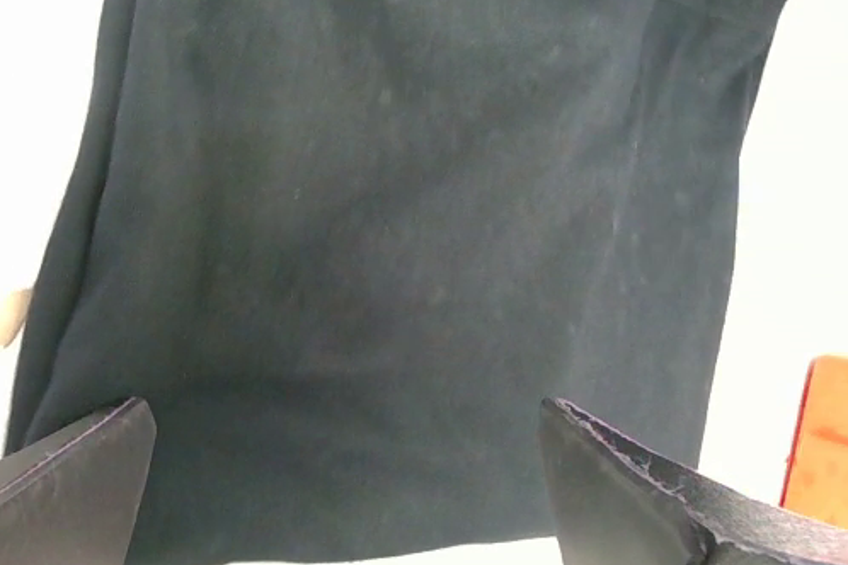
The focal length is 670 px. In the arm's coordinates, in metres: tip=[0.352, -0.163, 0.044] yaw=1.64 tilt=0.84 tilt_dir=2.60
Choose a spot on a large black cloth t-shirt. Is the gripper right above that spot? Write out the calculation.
Large black cloth t-shirt: at (404, 186)
Going straight down, the gripper lands at: (299, 387)
Offset right in the image ≈ 0.028 m
Offset up in the image ≈ 0.049 m
Image right, in the arm's axes = (cos(yaw), sin(yaw)) = (cos(1.64), sin(1.64)) = (-0.069, 0.998)
Image up, in the arm's axes = (-sin(yaw), cos(yaw)) = (-0.998, -0.069)
Move = offset right × image right + offset up × image up = 0.028 × (-0.069, 0.998) + 0.049 × (-0.998, -0.069) = (-0.051, 0.025) m
New position = tip + move = (0.352, -0.163) + (-0.051, 0.025) = (0.301, -0.138) m
Length of the move = √((-0.051)² + 0.025²) = 0.057 m
Lined up (within 0.02 m)? 0.057 ≥ 0.02, so no
